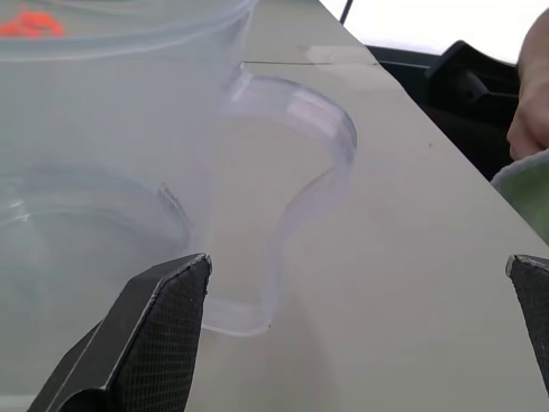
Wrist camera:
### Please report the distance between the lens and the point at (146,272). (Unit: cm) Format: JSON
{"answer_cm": 8.1}

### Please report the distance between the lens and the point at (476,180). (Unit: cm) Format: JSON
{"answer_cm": 30.7}

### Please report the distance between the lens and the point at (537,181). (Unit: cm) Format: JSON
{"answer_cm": 34.3}

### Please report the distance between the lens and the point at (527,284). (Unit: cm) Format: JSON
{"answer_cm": 9.0}

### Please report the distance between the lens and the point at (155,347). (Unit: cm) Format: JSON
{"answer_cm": 6.7}

